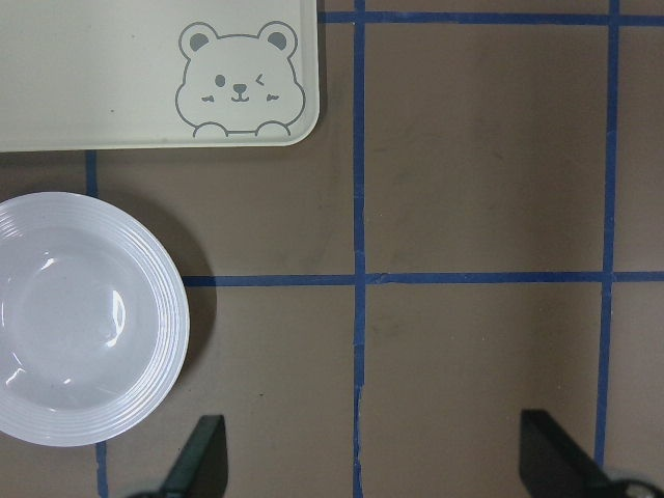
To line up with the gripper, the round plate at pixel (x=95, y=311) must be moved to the right in this image.
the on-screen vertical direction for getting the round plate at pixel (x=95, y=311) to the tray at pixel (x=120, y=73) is up
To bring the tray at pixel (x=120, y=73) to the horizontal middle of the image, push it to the right.
